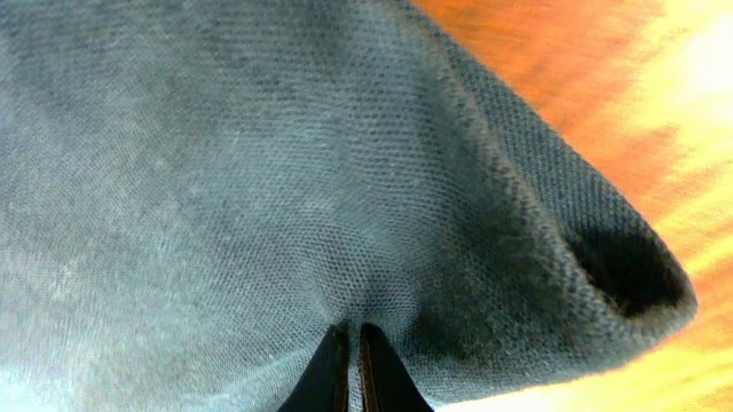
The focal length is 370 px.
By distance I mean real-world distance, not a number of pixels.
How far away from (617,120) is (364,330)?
0.226 ft

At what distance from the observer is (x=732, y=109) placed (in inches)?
2.64

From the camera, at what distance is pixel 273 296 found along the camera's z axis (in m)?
0.094

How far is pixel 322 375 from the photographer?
0.065m

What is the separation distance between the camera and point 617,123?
7.2 centimetres

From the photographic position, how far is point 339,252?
0.088m

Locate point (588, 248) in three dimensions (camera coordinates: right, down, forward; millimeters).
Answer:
(52, 10, 85)

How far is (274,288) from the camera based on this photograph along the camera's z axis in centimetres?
9.3

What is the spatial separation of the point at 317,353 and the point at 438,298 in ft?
0.108

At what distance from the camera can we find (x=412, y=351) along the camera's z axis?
0.096m

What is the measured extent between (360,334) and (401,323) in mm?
11

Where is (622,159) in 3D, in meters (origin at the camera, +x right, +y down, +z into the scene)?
(0.053, -0.009, 0.075)

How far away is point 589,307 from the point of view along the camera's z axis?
0.082 m

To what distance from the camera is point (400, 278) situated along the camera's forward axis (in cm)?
8.9

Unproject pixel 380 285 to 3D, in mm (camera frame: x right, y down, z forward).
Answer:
(4, 19, 89)
